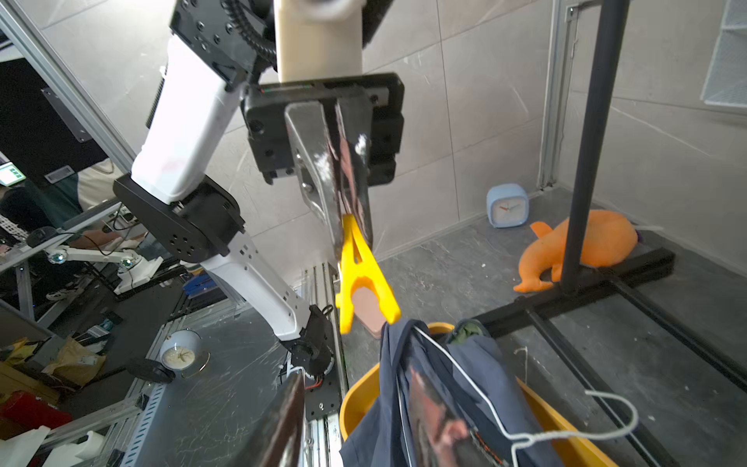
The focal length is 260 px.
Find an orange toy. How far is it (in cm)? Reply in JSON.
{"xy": [611, 240], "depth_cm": 48.2}
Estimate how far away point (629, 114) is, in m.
0.541
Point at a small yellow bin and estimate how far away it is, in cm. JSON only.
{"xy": [577, 451], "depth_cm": 31.1}
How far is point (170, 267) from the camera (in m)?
1.119
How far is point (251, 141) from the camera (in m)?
0.161
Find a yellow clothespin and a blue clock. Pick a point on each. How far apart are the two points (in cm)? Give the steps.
Yellow clothespin: at (359, 266), depth ~ 12.0 cm
Blue clock: at (507, 197), depth ~ 64.2 cm
Offset across the image ~ 37.5 cm
Depth offset = 64.2 - 12.0 = 52.2 cm
Straight-line distance = sqrt(offset across the image**2 + depth offset**2) = sqrt(37.5**2 + 52.2**2) = 64.3 cm
